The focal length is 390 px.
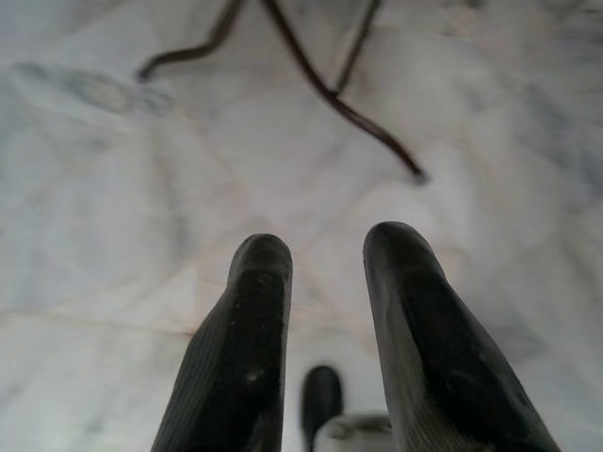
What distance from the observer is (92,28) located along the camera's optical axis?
86.7 centimetres

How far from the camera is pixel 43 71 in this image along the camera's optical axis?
840 mm

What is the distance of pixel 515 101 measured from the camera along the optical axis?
805 millimetres

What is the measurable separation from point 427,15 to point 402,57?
0.129 meters

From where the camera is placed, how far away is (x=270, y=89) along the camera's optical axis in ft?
2.697

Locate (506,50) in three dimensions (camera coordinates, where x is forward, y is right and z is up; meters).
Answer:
(0.831, 0.440, 0.390)

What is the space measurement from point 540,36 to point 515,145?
0.271 meters

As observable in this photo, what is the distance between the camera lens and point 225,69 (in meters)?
0.833

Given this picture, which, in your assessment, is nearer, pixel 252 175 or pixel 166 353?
pixel 166 353

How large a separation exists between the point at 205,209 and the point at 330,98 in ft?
1.014

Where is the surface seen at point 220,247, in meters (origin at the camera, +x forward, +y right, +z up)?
(0.695, -0.156, -0.036)

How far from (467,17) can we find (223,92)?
573 millimetres

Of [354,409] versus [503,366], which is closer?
[503,366]

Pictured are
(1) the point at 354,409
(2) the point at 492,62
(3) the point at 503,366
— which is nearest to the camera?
(3) the point at 503,366

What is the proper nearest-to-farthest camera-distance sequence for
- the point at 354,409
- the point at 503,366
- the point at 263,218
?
the point at 503,366
the point at 354,409
the point at 263,218

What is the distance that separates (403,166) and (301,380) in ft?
1.477

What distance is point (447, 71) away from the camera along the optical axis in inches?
32.30

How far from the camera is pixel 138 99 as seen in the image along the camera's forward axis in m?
0.815

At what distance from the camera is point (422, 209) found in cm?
74.4

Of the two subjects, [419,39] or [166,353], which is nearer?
[166,353]

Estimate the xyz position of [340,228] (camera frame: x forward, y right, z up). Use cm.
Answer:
(71.2, 6.5, -0.1)

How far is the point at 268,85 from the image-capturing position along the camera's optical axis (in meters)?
0.824

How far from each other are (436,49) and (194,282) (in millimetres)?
705
